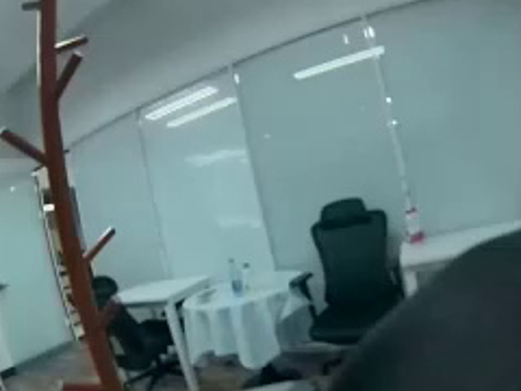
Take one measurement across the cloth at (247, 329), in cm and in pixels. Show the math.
Physical span ≈ 42.1 cm
Edges: (243, 295), (253, 368)
Span in the image = √((253 − 243)² + (368 − 295)²) = 74 px
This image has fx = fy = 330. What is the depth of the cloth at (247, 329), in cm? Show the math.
Distance = focal length × physical span / span in the image = 330 × 42.1 / 74 = 187.7 cm
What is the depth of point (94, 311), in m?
0.492
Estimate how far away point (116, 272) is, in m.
3.247
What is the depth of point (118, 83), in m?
2.941
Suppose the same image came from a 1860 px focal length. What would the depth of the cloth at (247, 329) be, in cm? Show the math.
Distance = focal length × physical span / span in the image = 1860 × 42.1 / 74 = 1058.2 cm
